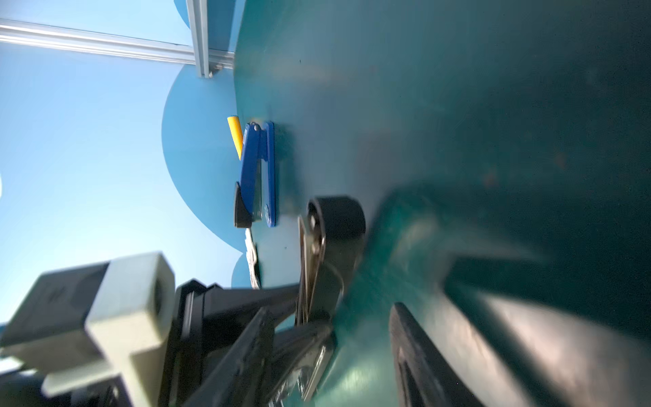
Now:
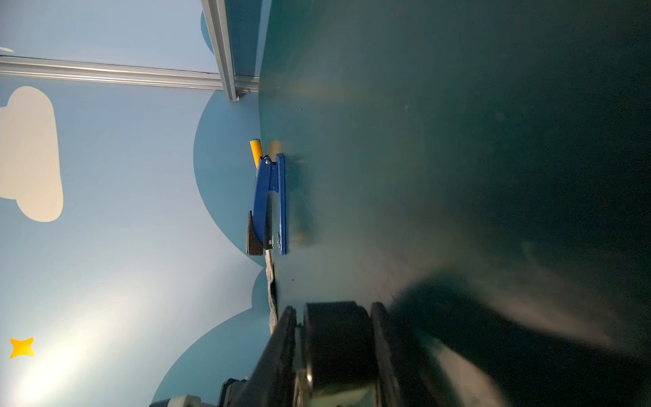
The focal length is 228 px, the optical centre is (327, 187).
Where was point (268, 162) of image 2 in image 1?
[256, 128]
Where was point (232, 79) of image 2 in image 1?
[206, 50]
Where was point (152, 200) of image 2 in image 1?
[115, 183]
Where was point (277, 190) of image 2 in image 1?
[266, 159]
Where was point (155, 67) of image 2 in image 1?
[113, 34]
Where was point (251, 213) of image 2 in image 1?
[239, 183]
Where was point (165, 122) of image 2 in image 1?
[128, 97]
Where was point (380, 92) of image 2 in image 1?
[410, 4]
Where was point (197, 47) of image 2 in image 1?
[164, 13]
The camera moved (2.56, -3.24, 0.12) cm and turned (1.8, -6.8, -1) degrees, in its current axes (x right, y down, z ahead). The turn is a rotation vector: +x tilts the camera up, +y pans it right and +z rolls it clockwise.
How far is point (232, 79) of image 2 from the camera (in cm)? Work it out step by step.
In image 1: (206, 50)
Lens distortion: small, but non-square pixels can throw off triangulation
Depth ≈ 55.2 cm
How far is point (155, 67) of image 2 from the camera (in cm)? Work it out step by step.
In image 1: (113, 34)
Lens distortion: small, but non-square pixels can throw off triangulation
Depth ≈ 63.1 cm
